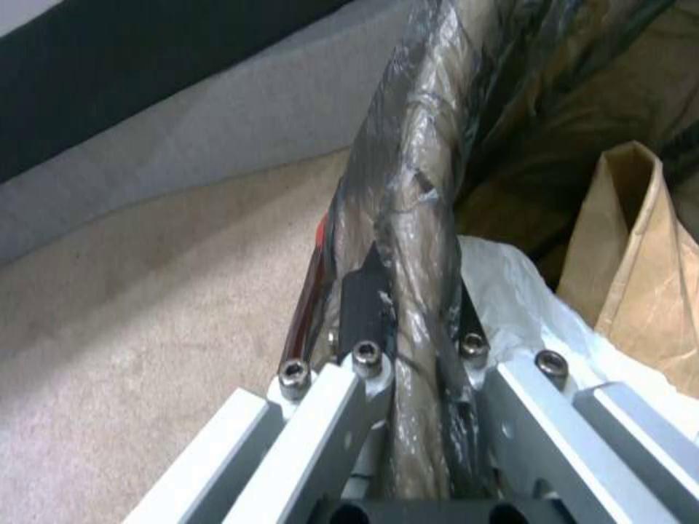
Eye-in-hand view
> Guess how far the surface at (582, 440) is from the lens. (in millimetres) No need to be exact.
About 71 millimeters
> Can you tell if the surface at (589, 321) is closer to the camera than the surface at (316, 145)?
Yes
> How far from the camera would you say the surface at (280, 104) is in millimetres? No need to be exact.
About 581 millimeters
